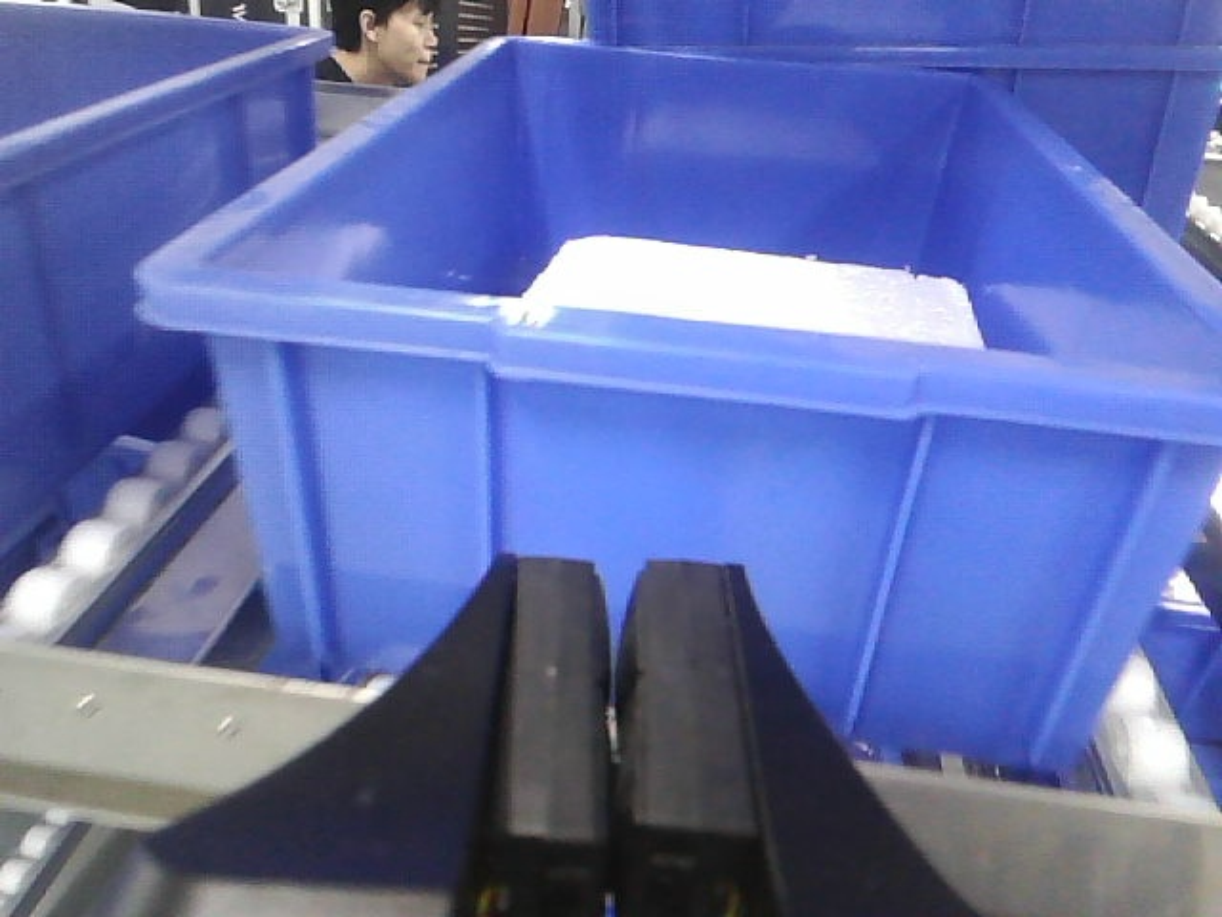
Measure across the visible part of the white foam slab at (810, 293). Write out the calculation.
Real size ≈ 25.4 cm
Endpoints: (535, 280), (969, 301)
Apparent size = √((969 − 535)² + (301 − 280)²) = 435 px
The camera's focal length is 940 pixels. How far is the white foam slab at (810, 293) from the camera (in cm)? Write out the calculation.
Distance = focal length × real size / apparent size = 940 × 25.4 / 435 = 54.9 cm
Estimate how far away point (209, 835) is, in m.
0.07
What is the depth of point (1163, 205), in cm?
68.4
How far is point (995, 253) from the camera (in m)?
0.52
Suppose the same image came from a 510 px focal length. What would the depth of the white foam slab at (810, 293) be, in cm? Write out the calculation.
Distance = focal length × real size / apparent size = 510 × 25.4 / 435 = 29.8 cm
